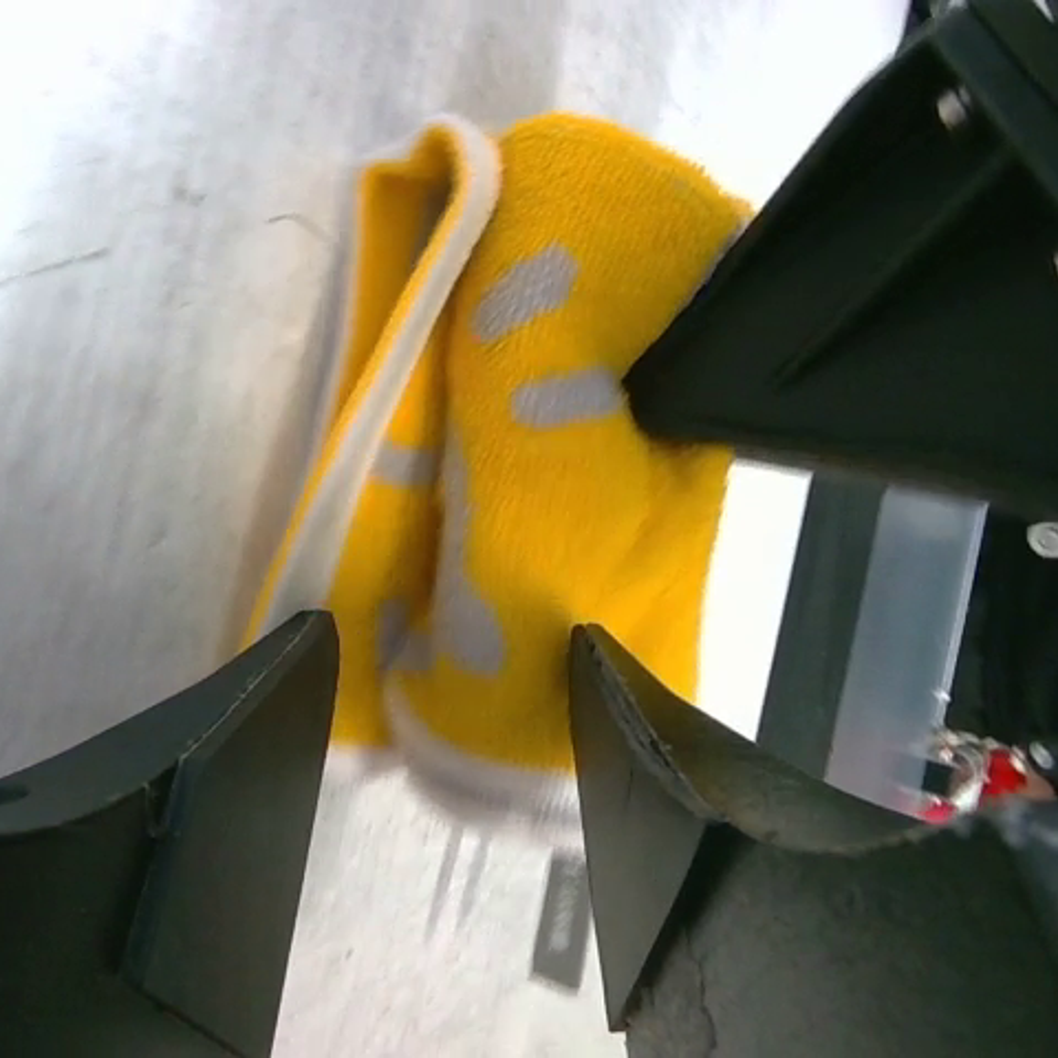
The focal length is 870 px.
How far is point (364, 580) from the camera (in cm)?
15.5
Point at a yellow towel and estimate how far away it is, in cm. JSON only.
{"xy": [488, 508], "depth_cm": 14.7}
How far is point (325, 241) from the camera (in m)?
0.147
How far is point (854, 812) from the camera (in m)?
0.072
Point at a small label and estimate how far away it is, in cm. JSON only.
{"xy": [560, 946], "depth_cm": 26.2}
